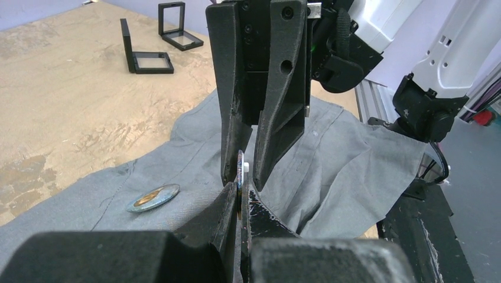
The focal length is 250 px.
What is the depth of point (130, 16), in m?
0.639
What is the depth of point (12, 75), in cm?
38.7
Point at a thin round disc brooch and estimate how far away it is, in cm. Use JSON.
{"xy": [155, 197], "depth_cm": 28.8}
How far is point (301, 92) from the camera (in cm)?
19.3
